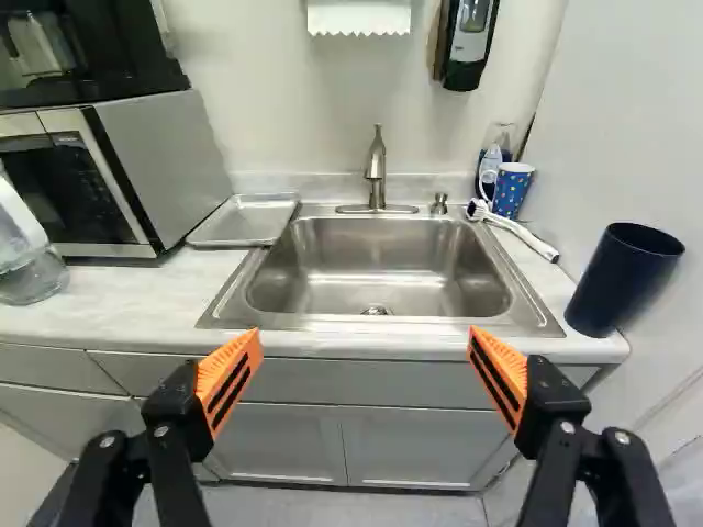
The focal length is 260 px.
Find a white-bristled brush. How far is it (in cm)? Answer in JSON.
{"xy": [477, 211], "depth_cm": 73.0}
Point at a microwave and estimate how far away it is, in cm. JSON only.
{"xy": [118, 178], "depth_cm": 47.8}
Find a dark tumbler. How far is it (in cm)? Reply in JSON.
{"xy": [635, 257], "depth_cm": 32.8}
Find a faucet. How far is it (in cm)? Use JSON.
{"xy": [377, 208], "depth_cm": 79.8}
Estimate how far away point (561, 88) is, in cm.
58.9
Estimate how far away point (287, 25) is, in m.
0.647
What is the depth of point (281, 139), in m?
0.814
